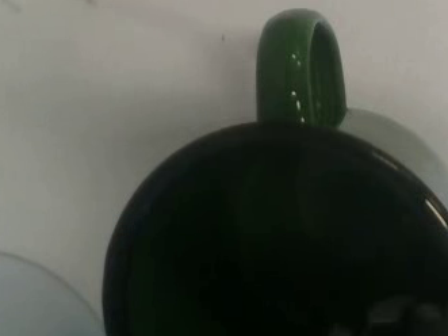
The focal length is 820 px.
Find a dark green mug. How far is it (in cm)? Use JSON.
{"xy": [260, 243], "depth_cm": 22.8}
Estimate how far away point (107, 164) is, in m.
0.29
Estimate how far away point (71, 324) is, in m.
0.27
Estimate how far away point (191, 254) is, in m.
0.21
